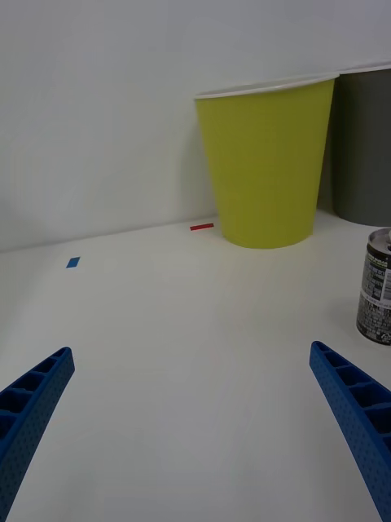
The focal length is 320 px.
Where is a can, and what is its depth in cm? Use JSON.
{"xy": [376, 286], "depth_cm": 28.3}
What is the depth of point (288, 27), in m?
0.510
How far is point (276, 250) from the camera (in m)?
0.500
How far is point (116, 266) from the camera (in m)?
0.540
